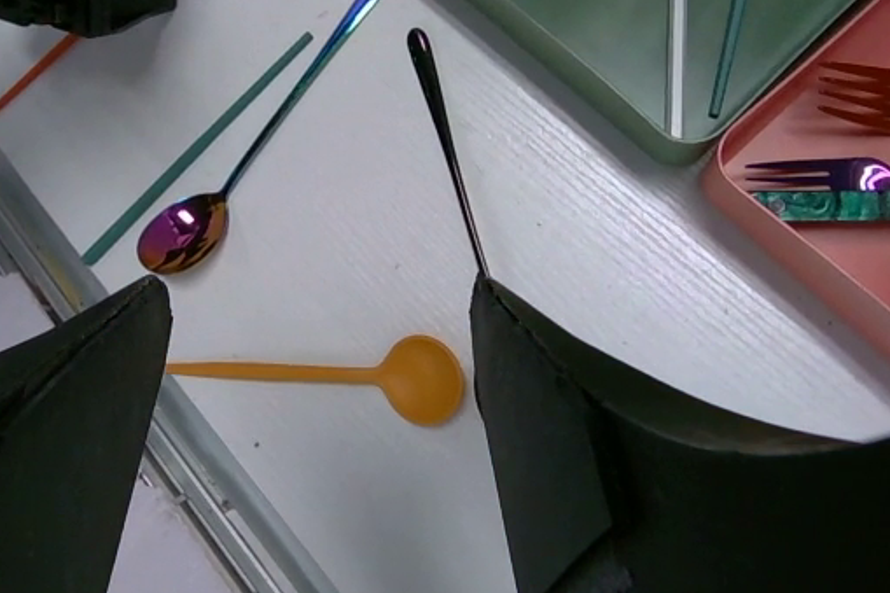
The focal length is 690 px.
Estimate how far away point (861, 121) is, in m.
0.276
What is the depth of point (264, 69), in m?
0.385
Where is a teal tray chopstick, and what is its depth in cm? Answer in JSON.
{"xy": [140, 207], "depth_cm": 40.0}
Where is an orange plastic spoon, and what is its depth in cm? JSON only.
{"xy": [420, 376], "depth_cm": 32.4}
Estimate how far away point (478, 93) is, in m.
0.342
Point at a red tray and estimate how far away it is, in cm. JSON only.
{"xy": [875, 251], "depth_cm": 27.5}
